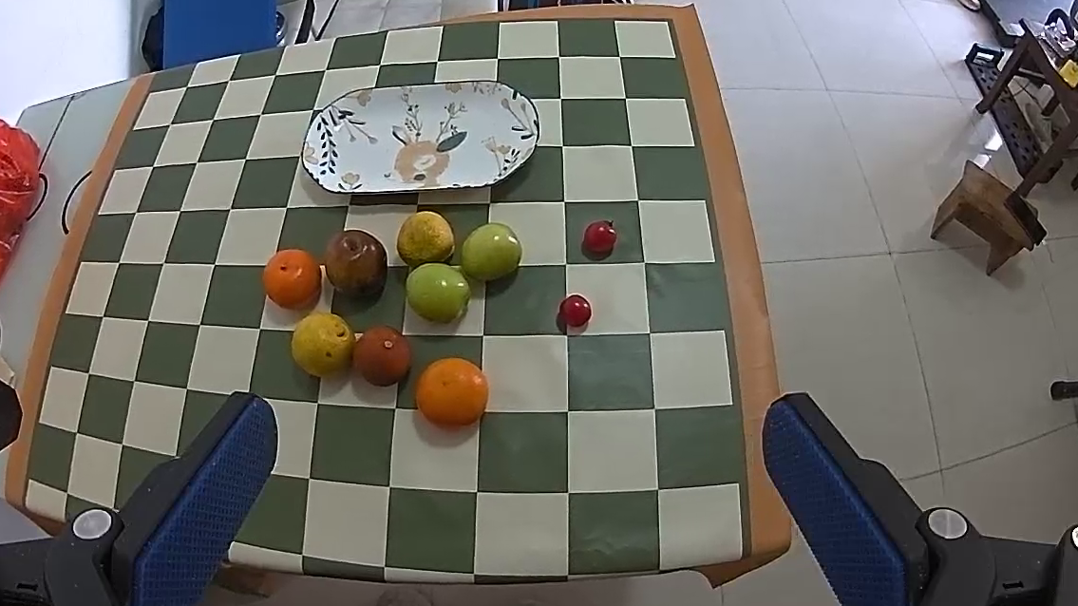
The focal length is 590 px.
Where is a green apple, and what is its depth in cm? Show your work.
Pixel: (436, 289)
Opposite edges: (406, 293), (470, 293)
Size in pixels = 470 − 406 = 64 px
Physical size ≈ 5.9 cm
Distance from the camera = focal length × physical size / size in pixels = 590 × 5.9 / 64 = 54.4 cm
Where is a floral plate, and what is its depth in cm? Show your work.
Pixel: (446, 135)
Opposite edges: (304, 145), (539, 129)
Size in pixels = √((539 − 304)² + (145 − 129)²) = 236 px
Physical size ≈ 27.8 cm
Distance from the camera = focal length × physical size / size in pixels = 590 × 27.8 / 236 = 69.5 cm
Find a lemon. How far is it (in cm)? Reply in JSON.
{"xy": [320, 340], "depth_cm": 50.2}
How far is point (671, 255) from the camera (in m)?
0.58
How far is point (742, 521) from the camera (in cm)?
44.5
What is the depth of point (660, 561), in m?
0.43
